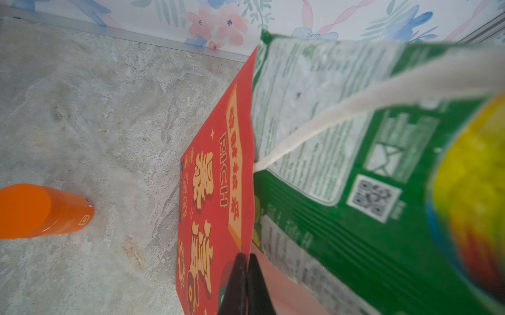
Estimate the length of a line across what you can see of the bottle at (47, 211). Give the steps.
Physical span ~ 5.2 cm
Edge pixels: (47, 187), (47, 235)
Span in the image = 235 - 187 = 48 px
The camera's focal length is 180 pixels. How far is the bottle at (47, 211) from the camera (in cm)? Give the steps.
Depth = focal length * physical span / span in the image = 180 * 5.2 / 48 = 19.5 cm
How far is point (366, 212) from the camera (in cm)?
6.3
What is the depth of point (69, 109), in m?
0.305
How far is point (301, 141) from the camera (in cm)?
7.9
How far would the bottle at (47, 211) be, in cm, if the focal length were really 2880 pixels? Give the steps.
Depth = focal length * physical span / span in the image = 2880 * 5.2 / 48 = 312.0 cm
